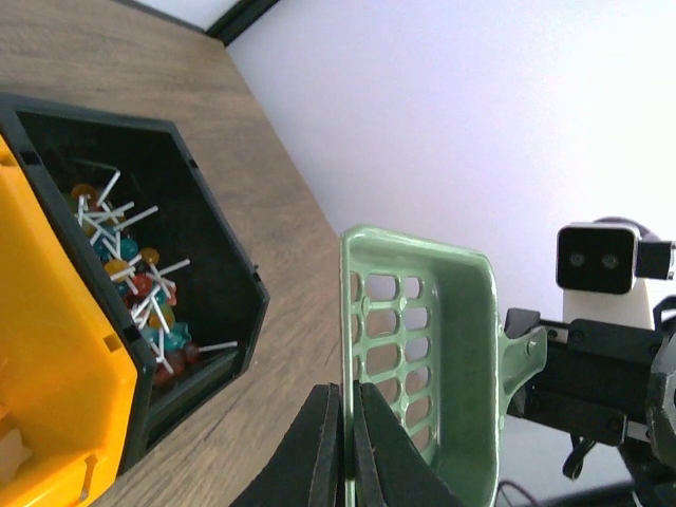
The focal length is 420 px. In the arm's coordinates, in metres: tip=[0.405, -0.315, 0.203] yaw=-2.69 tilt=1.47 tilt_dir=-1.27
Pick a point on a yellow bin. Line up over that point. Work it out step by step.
Yellow bin: at (67, 367)
Where the gripper would land: below the image
Gap right in the image ≈ -0.023 m
Gap up in the image ≈ 0.058 m
Image right, in the arm's axes = (cos(yaw), sin(yaw)) = (cos(-2.69), sin(-2.69)) = (-0.900, -0.436)
Image up, in the arm's axes = (-sin(yaw), cos(yaw)) = (0.436, -0.900)
Move = gap right × image right + gap up × image up = -0.023 × (-0.900, -0.436) + 0.058 × (0.436, -0.900) = (0.046, -0.042) m
Goal = tip + move = (0.405, -0.315) + (0.046, -0.042) = (0.451, -0.357) m
Distance to move = √(0.046² + (-0.042)²) = 0.062 m
Lined up to begin with (within 0.02 m)? 0.062 ≥ 0.02, so no
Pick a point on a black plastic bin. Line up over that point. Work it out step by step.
Black plastic bin: at (222, 305)
Where the gripper would land: below the image
Gap right in the image ≈ 0.045 m
Gap up in the image ≈ 0.163 m
Image right, in the arm's axes = (cos(yaw), sin(yaw)) = (cos(-2.69), sin(-2.69)) = (-0.900, -0.436)
Image up, in the arm's axes = (-sin(yaw), cos(yaw)) = (0.436, -0.900)
Move = gap right × image right + gap up × image up = 0.045 × (-0.900, -0.436) + 0.163 × (0.436, -0.900) = (0.031, -0.166) m
Goal = tip + move = (0.405, -0.315) + (0.031, -0.166) = (0.436, -0.481) m
Distance to move = √(0.031² + (-0.166)²) = 0.169 m
Lined up to begin with (within 0.02 m)? 0.169 ≥ 0.02, so no
